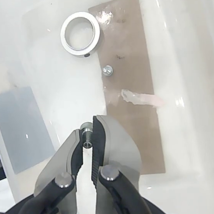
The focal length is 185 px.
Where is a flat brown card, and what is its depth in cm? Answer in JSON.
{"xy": [134, 49], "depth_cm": 21.9}
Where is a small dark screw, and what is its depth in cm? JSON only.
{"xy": [87, 134], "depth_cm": 12.8}
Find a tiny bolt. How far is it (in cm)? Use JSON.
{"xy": [107, 69], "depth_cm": 22.1}
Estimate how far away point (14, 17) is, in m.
0.25
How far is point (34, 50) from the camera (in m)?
0.25
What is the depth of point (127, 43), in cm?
22.0
